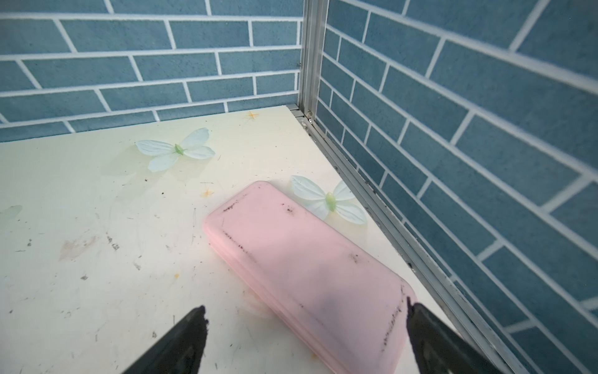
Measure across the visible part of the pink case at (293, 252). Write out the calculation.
Physical size: about 19.5 cm
Endpoints: (235, 195), (399, 356)
Size in pixels = sqrt((399 - 235)^2 + (356 - 195)^2) = 230 px
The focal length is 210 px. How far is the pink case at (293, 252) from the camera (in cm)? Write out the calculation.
Depth = focal length * physical size / size in pixels = 210 * 19.5 / 230 = 17.8 cm
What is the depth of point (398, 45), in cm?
25.6
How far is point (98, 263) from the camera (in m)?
0.202
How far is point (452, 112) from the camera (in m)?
0.218
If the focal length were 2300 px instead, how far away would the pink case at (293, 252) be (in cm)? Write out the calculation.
Depth = focal length * physical size / size in pixels = 2300 * 19.5 / 230 = 195.0 cm
